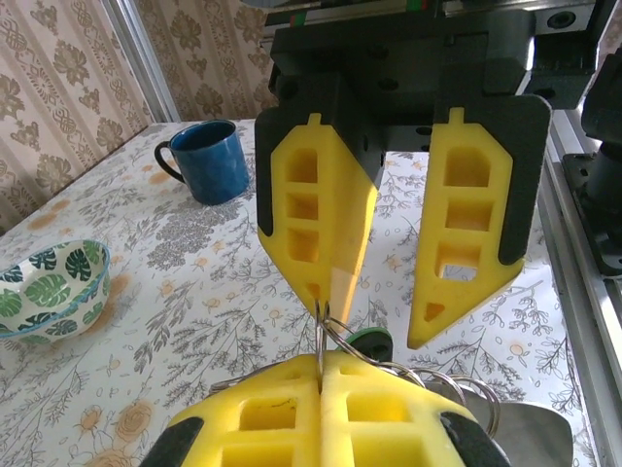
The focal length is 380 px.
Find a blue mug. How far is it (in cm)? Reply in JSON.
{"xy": [208, 155], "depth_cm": 46.2}
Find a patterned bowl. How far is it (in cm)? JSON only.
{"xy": [54, 292], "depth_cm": 40.0}
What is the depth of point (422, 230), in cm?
10.0
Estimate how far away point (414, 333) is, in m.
0.103
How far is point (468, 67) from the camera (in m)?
0.093
